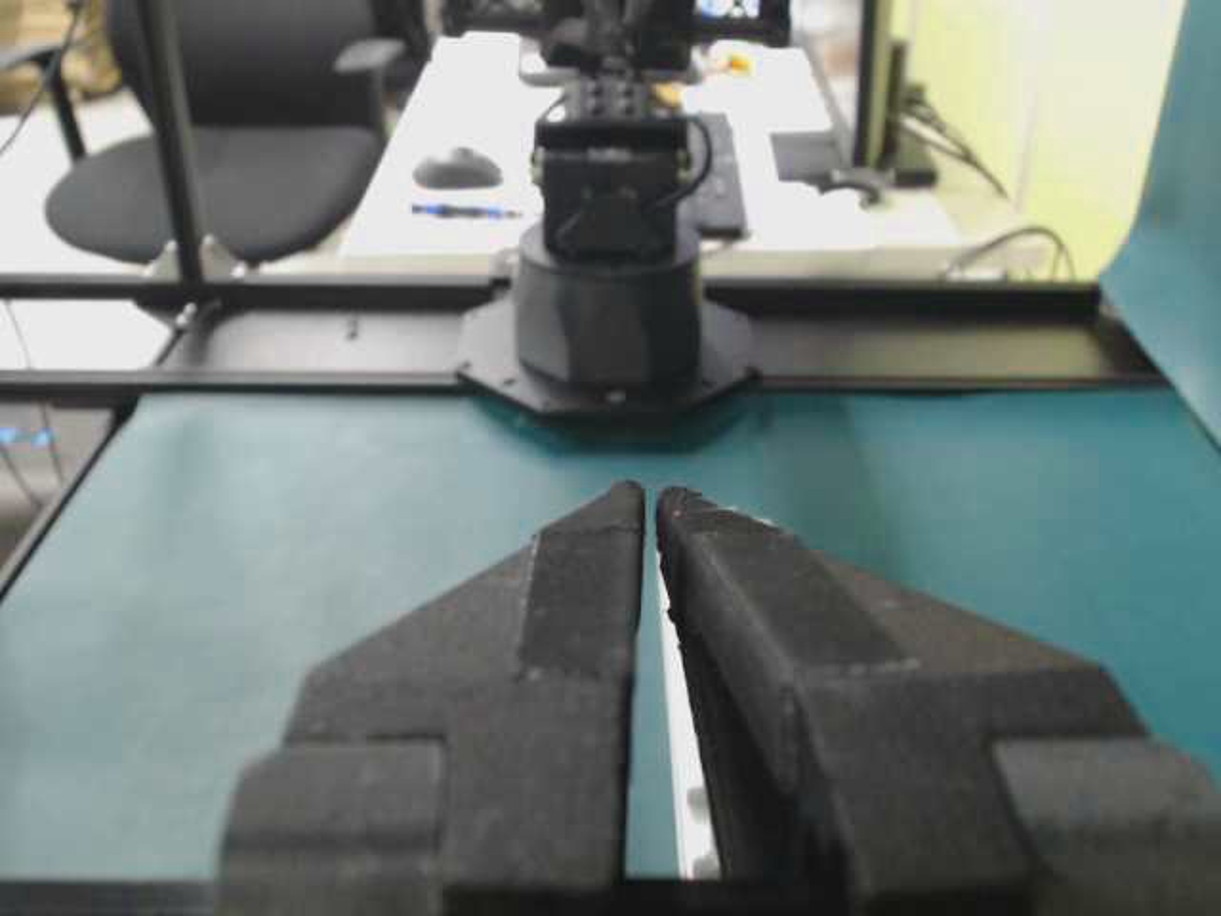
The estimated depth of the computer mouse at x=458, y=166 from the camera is 124.4 cm.
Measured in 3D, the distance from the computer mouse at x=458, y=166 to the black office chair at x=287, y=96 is 109.0 cm.
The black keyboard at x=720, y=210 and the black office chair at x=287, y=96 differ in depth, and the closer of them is the black keyboard.
